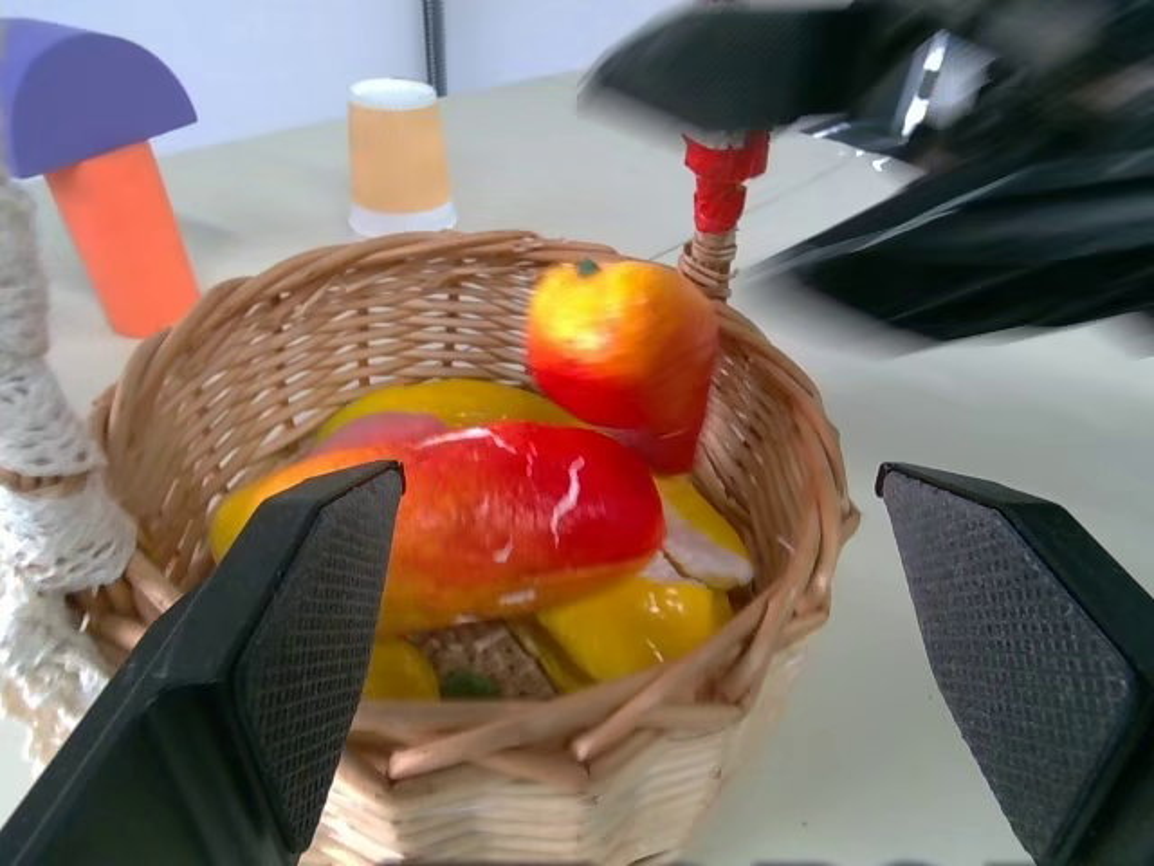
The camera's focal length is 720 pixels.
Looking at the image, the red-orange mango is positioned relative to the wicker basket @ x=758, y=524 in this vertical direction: up.
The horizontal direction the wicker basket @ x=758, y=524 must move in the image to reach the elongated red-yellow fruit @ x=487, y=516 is left.
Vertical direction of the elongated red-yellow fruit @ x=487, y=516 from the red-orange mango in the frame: down
